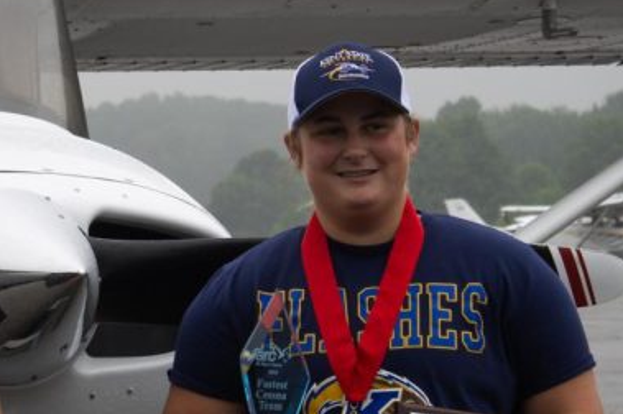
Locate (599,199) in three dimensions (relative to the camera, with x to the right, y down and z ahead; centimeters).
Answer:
(102, -2, 605)

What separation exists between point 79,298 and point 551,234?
3080mm

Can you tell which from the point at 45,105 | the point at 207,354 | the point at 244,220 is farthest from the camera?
the point at 244,220

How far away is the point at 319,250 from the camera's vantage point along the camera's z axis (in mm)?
2511

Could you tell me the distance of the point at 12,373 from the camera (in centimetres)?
289

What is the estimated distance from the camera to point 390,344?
2420mm

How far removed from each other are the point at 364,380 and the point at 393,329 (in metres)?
0.09

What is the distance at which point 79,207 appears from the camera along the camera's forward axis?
3.00 metres

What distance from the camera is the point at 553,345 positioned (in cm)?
248

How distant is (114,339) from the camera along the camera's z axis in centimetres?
321

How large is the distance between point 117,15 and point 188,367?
3474 mm

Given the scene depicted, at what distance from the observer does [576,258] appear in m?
3.50

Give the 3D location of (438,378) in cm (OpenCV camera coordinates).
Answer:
(18, 25, 243)

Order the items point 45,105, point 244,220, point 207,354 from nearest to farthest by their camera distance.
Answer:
point 207,354 → point 45,105 → point 244,220

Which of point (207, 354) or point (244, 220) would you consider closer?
point (207, 354)

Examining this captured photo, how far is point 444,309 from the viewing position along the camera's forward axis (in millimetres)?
2450

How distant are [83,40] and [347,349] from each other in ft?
14.0

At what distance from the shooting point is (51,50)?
434 cm

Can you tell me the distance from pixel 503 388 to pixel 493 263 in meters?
0.18

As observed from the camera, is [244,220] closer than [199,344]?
No

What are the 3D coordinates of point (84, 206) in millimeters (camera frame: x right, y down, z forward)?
(-415, -2, 3018)

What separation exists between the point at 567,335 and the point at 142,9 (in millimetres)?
3609
